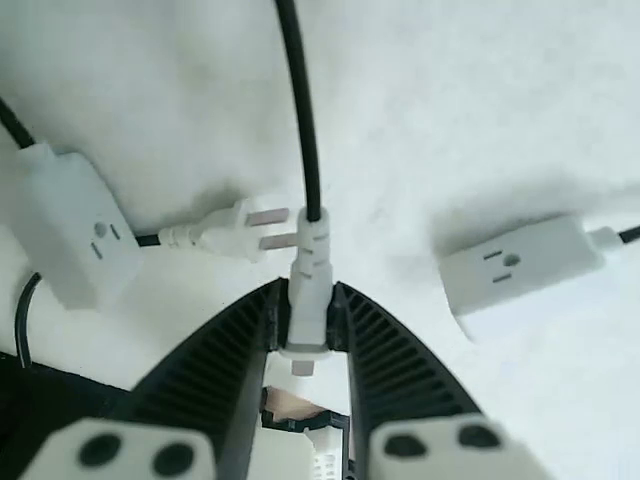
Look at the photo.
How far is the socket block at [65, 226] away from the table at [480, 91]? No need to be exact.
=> The distance of the socket block at [65, 226] from the table at [480, 91] is about 13 cm.
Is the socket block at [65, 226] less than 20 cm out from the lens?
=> yes
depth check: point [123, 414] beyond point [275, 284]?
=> no
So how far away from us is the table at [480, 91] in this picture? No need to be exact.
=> Looking through the camera, the table at [480, 91] is about 13 cm away.
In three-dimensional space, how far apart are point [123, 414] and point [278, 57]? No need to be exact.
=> Going straight from point [123, 414] to point [278, 57] covers 10 cm.
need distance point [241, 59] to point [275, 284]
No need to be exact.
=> The Euclidean distance from point [241, 59] to point [275, 284] measures 6 cm.
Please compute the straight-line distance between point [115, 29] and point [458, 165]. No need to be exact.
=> Straight-line distance, point [115, 29] to point [458, 165]: 11 cm.
